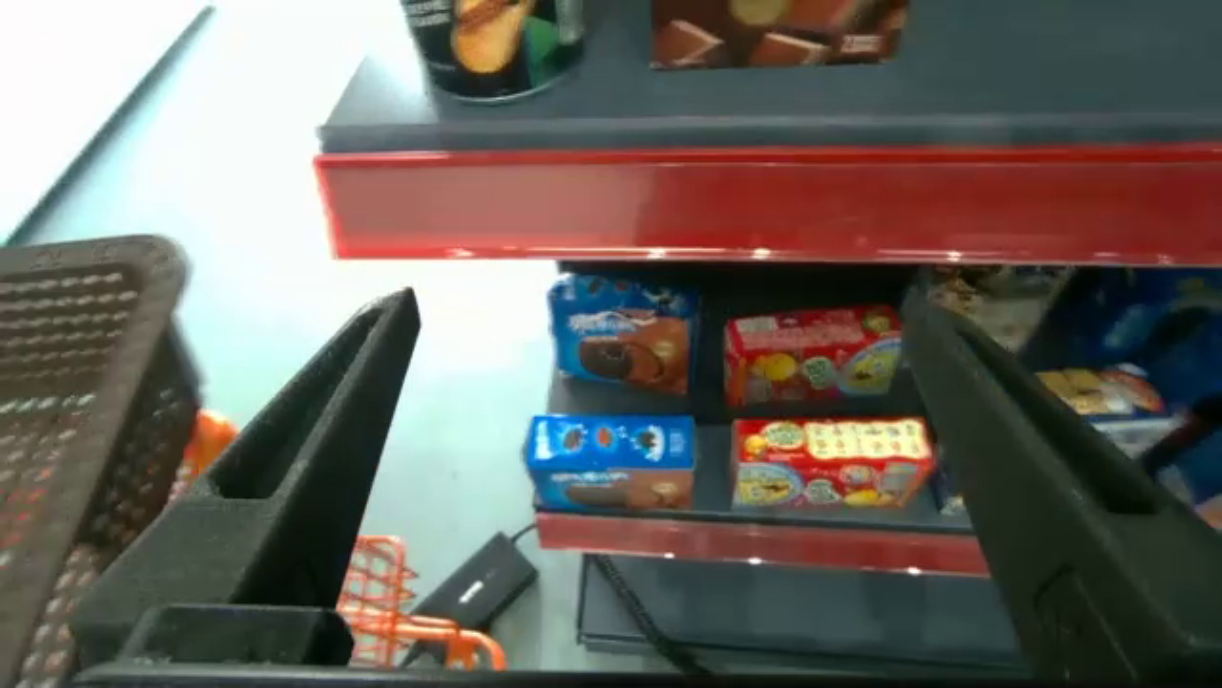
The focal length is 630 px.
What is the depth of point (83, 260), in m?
0.29
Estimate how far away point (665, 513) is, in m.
0.54
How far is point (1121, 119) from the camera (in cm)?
19.7
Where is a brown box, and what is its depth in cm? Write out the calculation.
Position in the image: (715, 35)
Edges: (653, 34), (900, 34)
Size in pixels = 900 − 653 = 247 px
True size ≈ 8.6 cm
Distance from the camera = focal length × true size / size in pixels = 630 × 8.6 / 247 = 21.9 cm
